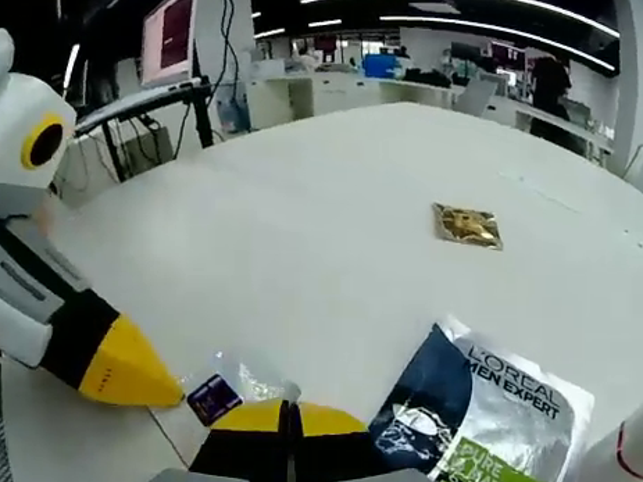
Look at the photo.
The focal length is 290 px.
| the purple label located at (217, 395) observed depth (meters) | 0.12 |
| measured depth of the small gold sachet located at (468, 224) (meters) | 0.25 |
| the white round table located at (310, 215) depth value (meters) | 0.26 |
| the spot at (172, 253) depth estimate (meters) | 0.22 |
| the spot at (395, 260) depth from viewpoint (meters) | 0.21 |
